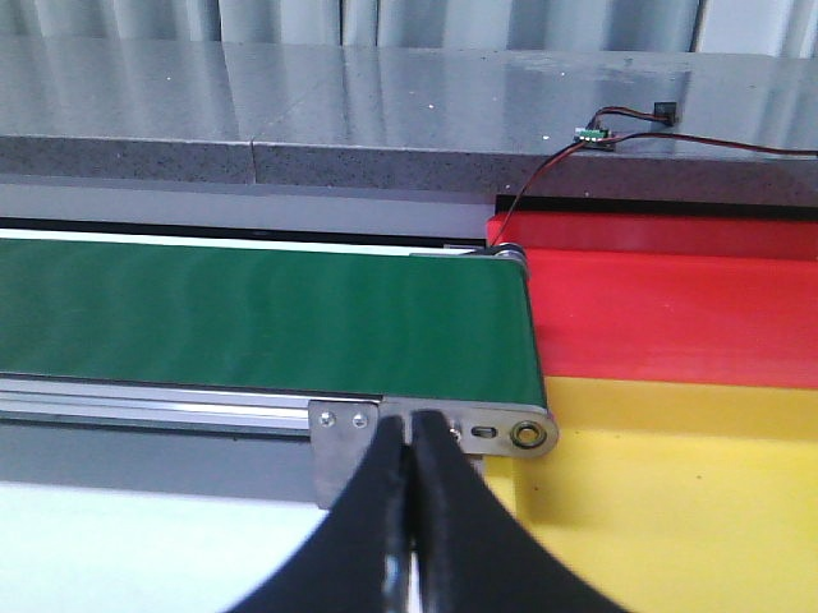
How far do I shift left or right to line up with the yellow tray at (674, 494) (inches)?
Answer: Right: 5.3 inches.
distance camera the yellow tray
In inches, please.
Answer: 12.9 inches.
Tell me the up/down offset of the yellow tray relative to the end effector's line of sight in the wrist image. In inches, please.
Answer: Down: 5.6 inches.
